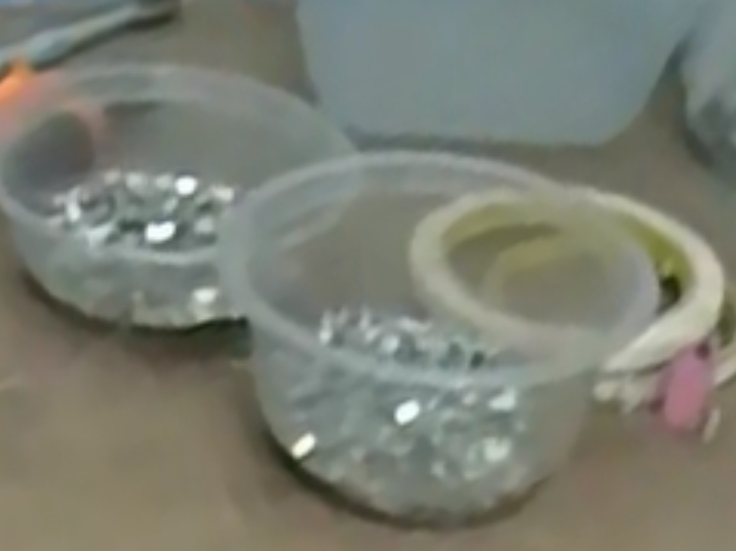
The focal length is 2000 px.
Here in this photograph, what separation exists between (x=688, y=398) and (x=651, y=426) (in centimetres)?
1.7

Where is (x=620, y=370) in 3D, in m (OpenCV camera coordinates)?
(0.073, 0.028, 0.584)

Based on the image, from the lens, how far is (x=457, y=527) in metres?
0.53

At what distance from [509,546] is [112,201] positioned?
179mm

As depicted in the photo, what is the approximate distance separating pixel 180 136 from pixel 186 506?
15.5cm

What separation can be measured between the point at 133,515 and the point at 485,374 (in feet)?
0.36

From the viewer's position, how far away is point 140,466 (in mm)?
559

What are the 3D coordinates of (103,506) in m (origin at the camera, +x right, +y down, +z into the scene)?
(-0.072, 0.062, 0.536)

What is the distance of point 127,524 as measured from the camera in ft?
1.73

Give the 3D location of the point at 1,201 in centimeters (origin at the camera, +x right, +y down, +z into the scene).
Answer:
(-11.7, -2.4, 63.5)

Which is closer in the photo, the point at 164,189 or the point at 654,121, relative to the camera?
the point at 164,189

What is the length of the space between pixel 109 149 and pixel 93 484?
0.454 feet

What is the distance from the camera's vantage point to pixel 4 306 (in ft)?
2.02

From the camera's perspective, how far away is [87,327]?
598 millimetres

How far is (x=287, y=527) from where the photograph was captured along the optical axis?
1.751ft

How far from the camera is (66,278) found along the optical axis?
0.60 metres

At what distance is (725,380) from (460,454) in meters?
0.10

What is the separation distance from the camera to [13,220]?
597 mm

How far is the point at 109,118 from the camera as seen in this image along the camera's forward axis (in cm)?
64.4
